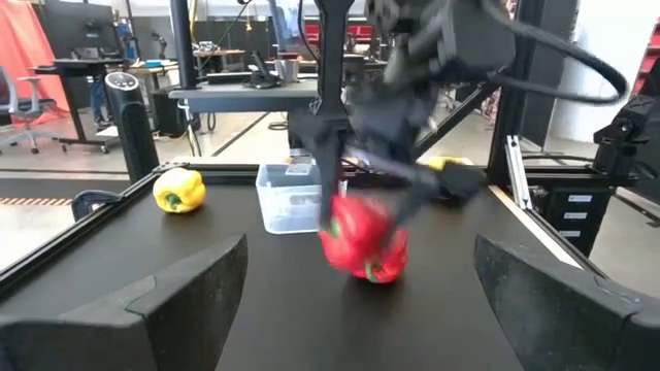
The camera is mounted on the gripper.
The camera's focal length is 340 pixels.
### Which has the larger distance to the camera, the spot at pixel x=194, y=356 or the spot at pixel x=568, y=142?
the spot at pixel x=568, y=142

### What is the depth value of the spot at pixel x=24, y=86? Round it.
approx. 4.0m

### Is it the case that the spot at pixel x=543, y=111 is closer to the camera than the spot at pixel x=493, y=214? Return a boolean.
false

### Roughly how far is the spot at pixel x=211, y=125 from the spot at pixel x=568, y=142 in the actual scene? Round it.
approx. 4.4m

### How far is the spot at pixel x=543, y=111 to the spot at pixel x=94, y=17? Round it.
approx. 5.2m

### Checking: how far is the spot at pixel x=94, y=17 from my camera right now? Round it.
approx. 3.7m

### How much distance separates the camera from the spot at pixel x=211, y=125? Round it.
approx. 4.5m

